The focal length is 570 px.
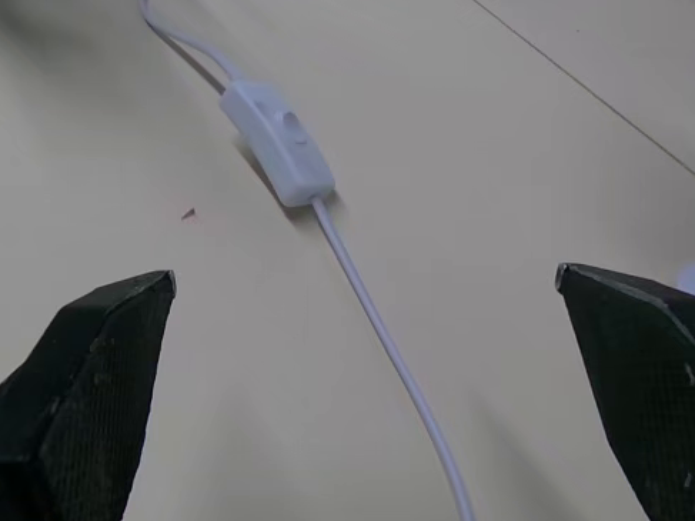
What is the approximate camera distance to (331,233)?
0.737 feet

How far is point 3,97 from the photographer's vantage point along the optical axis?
24.6 centimetres

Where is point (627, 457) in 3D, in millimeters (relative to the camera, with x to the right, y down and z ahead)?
(40, 28, 84)

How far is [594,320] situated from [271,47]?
252mm

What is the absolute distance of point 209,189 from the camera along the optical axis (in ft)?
0.762

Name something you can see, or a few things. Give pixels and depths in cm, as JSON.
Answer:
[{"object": "switch", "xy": [278, 146], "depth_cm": 21.5}]

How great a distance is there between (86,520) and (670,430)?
0.239ft

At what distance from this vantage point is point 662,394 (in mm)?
76

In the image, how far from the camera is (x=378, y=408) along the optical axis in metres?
0.183

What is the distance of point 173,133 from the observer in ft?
0.812

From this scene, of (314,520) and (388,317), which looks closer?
(314,520)

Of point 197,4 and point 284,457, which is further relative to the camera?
point 197,4

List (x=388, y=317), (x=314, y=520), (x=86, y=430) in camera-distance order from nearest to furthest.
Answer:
(x=86, y=430)
(x=314, y=520)
(x=388, y=317)

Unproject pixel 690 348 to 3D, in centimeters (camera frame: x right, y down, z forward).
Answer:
(4.1, 1.1, 7.1)

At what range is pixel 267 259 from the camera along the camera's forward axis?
0.216m

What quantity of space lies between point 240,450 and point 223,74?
0.193 m

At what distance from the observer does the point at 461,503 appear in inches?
6.47
